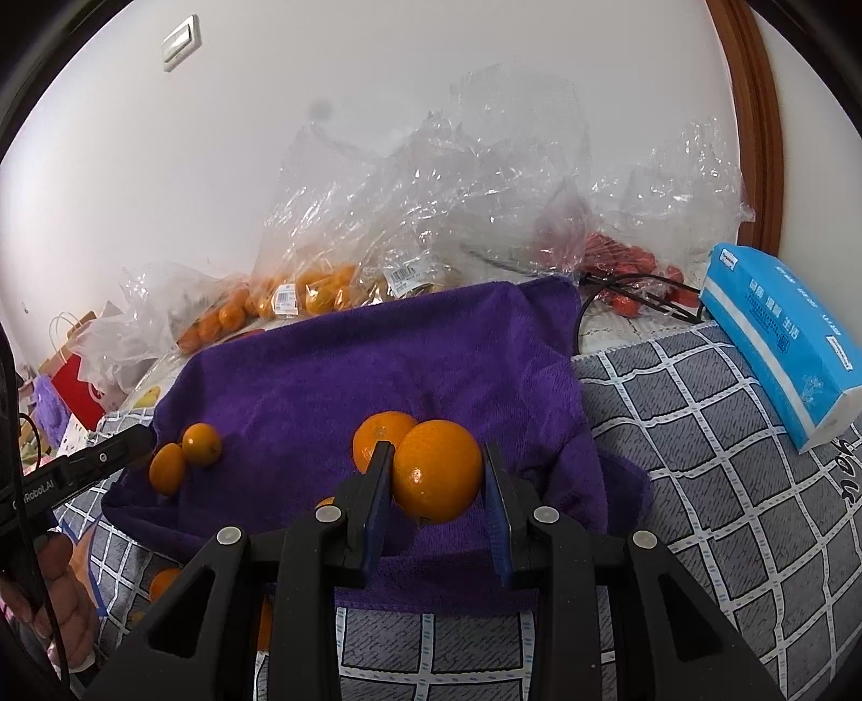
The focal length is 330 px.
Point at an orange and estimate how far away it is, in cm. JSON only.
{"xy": [438, 458], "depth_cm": 10.0}
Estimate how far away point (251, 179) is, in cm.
35.8
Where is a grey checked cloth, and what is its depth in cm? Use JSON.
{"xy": [689, 419], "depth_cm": 15.1}
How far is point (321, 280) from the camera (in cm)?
34.7
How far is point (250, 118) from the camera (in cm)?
30.1
